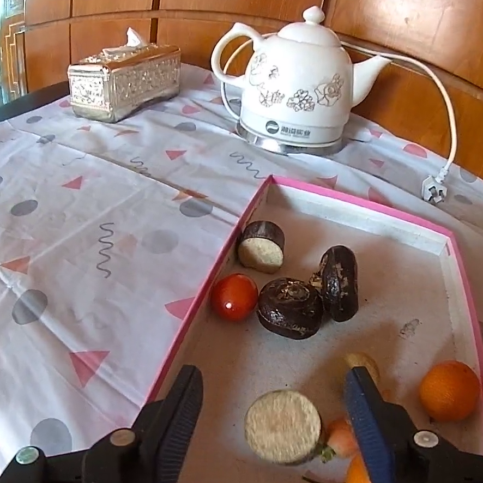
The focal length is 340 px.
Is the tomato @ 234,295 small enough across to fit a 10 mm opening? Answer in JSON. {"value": false}
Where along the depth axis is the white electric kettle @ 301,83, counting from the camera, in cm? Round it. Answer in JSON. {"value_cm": 34}
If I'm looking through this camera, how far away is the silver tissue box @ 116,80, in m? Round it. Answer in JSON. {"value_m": 0.38}
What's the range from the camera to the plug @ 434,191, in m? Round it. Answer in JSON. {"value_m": 0.38}
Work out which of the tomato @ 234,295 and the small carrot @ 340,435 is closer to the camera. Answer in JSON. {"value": "small carrot"}
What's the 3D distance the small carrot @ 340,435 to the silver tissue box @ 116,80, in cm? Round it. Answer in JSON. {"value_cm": 51}
